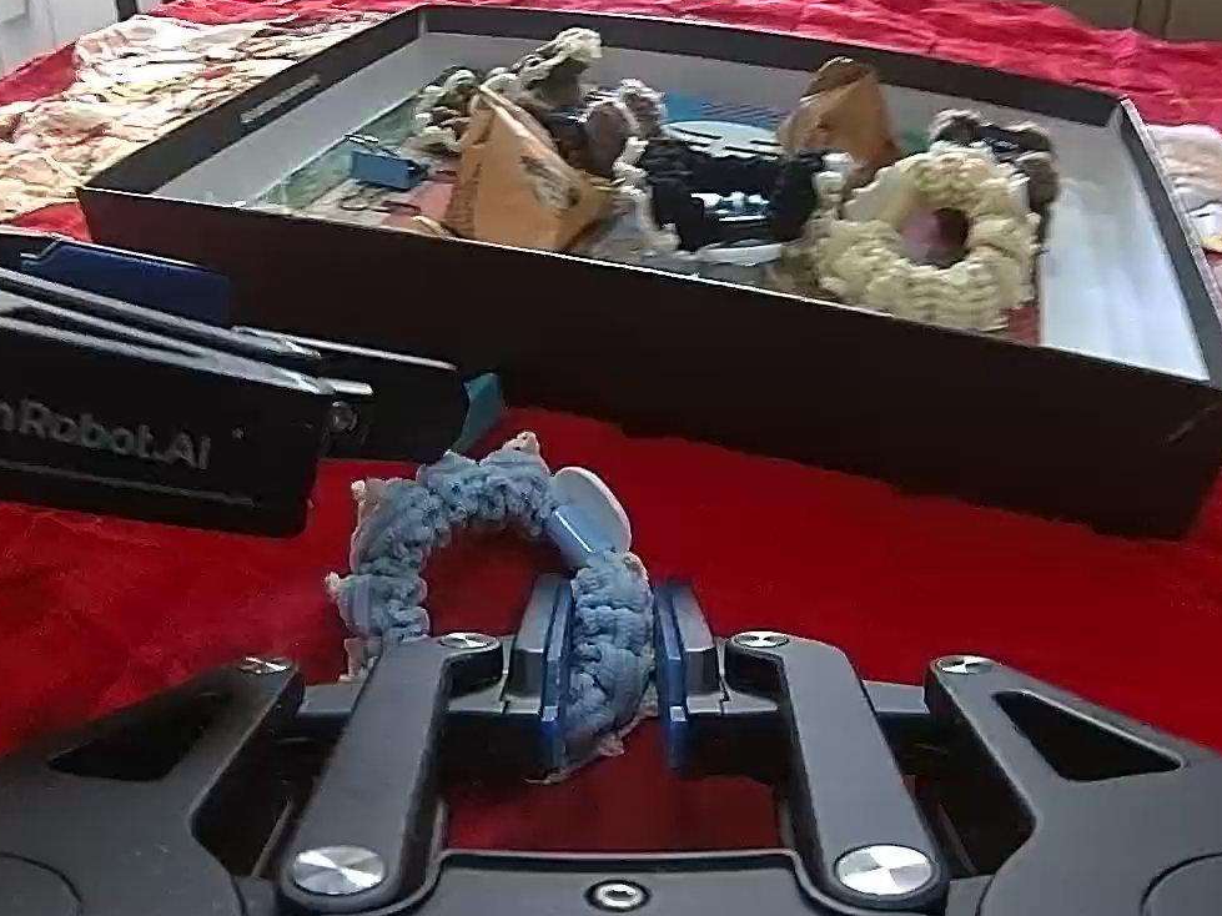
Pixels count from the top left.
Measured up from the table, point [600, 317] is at 27 mm.
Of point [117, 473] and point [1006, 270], point [117, 473] is higher.
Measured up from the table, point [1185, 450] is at 26 mm.
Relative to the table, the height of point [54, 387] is 84 mm.
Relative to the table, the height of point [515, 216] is 23 mm.
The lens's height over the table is 142 mm.
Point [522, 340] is 17 mm above the table.
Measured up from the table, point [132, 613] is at 0 mm.
